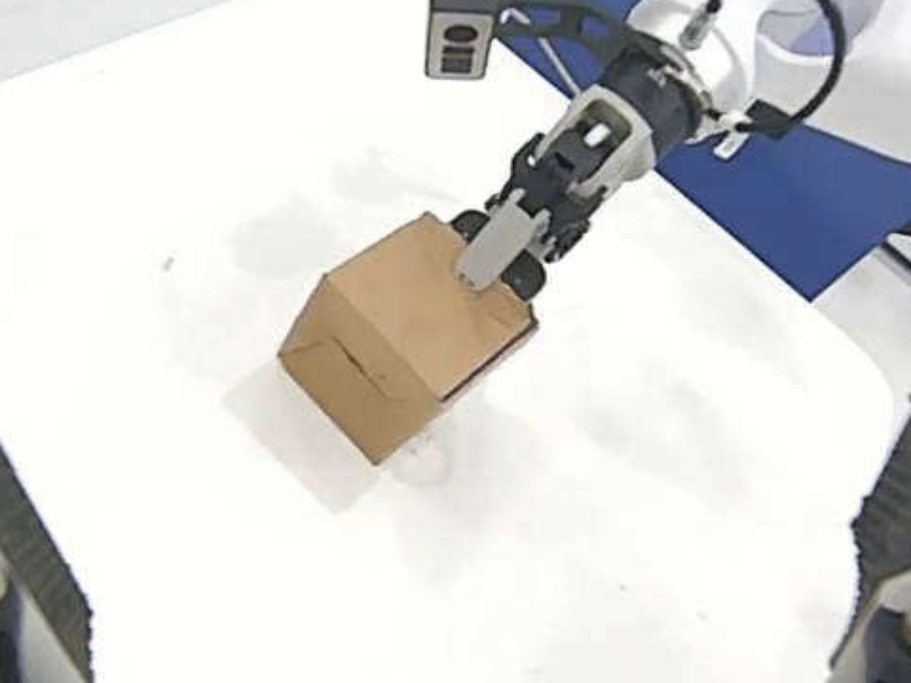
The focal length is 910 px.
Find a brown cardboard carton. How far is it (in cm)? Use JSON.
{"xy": [386, 342], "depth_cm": 43.2}
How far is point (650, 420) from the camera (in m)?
0.601
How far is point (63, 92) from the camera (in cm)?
53.6
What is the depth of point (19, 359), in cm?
42.2
